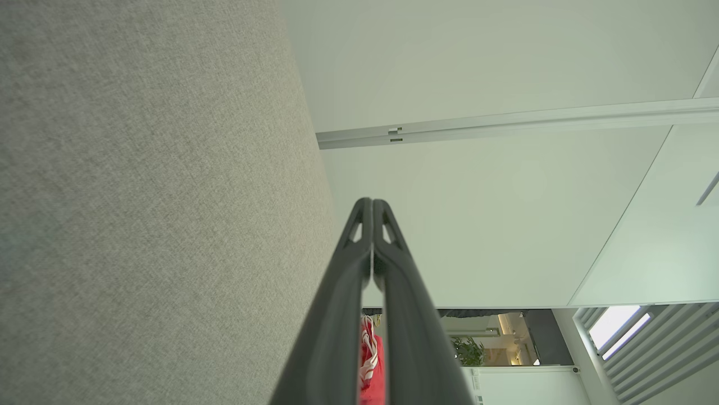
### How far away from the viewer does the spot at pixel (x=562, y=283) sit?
~109.5 cm

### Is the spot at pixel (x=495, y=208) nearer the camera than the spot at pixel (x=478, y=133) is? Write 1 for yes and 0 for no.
0

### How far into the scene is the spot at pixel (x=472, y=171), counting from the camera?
~80.4 cm

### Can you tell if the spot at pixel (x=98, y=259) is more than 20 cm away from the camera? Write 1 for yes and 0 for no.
0

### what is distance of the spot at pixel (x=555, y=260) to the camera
~100.6 cm

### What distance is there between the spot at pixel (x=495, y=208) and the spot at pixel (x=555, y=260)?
~38.4 cm

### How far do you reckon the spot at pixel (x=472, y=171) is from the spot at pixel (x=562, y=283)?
~72.7 cm

